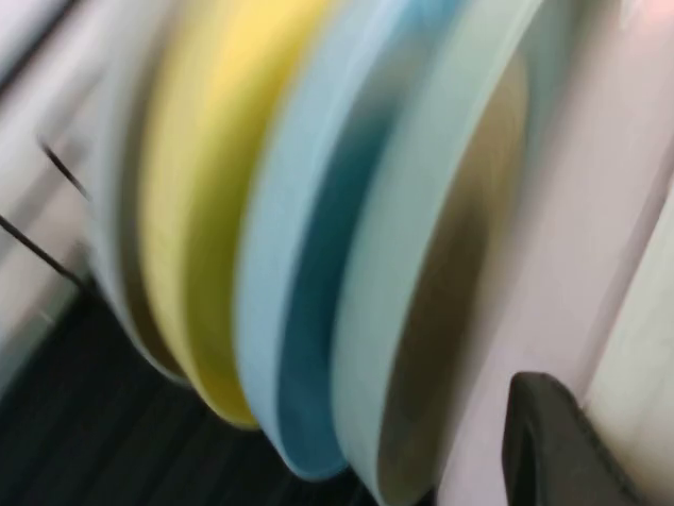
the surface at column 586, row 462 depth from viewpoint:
8 centimetres.
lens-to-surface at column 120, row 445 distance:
33 centimetres.
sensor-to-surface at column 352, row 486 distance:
31 centimetres.
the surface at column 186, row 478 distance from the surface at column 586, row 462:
27 centimetres.
